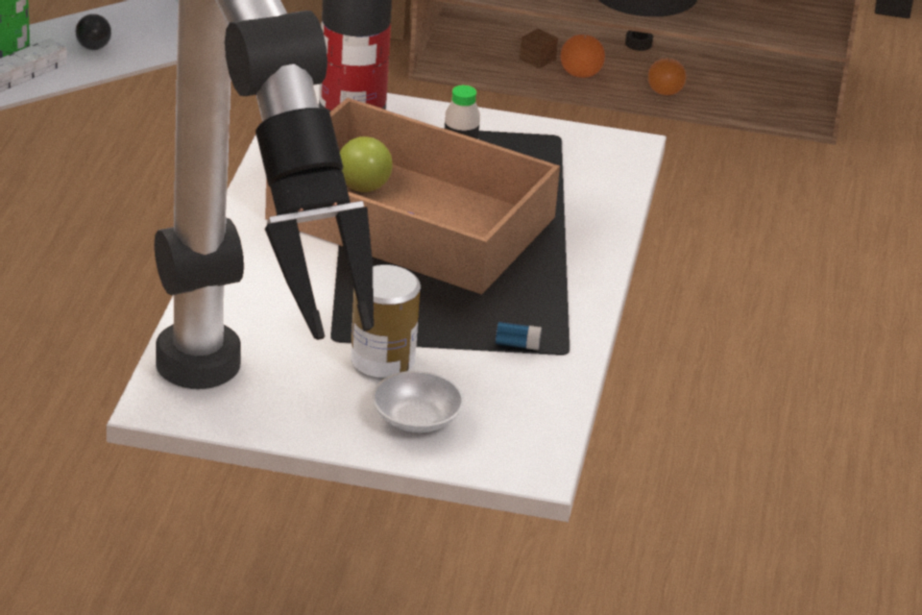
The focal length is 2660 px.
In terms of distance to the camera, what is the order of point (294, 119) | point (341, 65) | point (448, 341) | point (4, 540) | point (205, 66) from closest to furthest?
point (294, 119) → point (205, 66) → point (448, 341) → point (341, 65) → point (4, 540)

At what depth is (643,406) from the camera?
157.77 inches

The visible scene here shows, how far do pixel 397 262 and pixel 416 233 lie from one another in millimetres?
56

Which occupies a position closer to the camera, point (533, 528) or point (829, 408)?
point (533, 528)

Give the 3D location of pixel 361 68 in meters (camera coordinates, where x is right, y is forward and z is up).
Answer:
(-0.126, 3.365, 0.302)

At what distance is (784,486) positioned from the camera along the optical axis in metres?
3.869

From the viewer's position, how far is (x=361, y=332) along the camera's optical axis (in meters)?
2.983

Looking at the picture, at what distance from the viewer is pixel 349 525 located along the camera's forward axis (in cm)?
373.6

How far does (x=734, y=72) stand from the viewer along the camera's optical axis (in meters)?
4.849

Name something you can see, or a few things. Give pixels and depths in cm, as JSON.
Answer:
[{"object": "bowl", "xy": [418, 401], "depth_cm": 297.7}]

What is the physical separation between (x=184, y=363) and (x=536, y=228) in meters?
0.527

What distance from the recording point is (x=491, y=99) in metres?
4.730

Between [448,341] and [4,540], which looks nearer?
[448,341]

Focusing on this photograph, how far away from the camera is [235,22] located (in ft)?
8.393

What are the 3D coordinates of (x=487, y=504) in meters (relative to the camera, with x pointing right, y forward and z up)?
(0.029, 2.873, -0.212)

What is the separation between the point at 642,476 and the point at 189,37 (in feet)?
4.486

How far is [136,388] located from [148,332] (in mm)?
1123

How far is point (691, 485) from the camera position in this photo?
385.7cm
